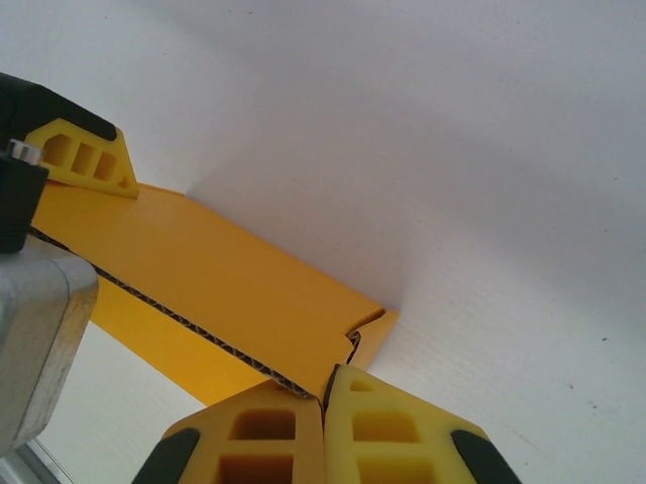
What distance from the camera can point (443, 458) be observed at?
5.7 cm

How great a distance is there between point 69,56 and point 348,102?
228 mm

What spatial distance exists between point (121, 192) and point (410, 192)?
14.1 centimetres

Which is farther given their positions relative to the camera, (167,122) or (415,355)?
(167,122)

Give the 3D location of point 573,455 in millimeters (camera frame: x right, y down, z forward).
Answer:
(116, 100, 182)

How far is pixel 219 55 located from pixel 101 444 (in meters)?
0.271

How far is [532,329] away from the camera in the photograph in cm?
19.1

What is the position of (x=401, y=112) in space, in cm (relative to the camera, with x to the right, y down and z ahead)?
(4.2, -7.1, 21.8)

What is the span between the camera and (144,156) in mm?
268

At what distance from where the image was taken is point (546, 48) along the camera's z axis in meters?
0.198

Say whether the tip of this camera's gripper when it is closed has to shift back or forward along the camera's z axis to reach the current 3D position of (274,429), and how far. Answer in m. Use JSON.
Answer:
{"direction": "back", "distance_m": 0.020}

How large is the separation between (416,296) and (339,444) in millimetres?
155

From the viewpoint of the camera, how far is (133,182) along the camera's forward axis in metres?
0.176

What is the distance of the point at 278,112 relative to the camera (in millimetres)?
240

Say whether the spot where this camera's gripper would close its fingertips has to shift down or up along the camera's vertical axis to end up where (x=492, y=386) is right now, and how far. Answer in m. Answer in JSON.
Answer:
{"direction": "down", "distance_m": 0.037}

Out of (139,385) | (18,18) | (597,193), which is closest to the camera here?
(597,193)

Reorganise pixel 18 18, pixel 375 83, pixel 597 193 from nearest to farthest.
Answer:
pixel 597 193 < pixel 375 83 < pixel 18 18

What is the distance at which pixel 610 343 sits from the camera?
18.1 centimetres

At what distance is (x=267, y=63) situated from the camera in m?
0.245

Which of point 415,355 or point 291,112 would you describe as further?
point 291,112

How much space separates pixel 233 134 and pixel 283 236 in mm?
74

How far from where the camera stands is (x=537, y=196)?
194 millimetres

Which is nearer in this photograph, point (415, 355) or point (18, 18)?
point (415, 355)

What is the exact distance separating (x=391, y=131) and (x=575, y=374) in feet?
0.500

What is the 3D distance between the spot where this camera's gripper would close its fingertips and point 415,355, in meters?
0.124

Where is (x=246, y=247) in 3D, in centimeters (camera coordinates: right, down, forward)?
(-4.0, 0.3, 20.0)

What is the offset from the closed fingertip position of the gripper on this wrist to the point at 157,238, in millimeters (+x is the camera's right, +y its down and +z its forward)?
(-60, -37, 45)
